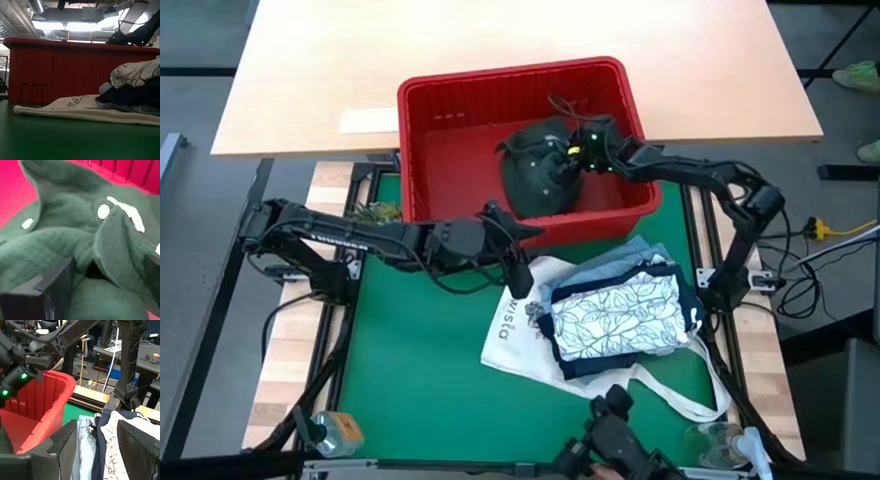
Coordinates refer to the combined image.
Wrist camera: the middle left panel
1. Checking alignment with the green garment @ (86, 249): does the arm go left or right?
Pretty sure it's left.
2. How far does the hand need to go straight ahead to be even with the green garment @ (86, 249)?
7 mm along the approach axis.
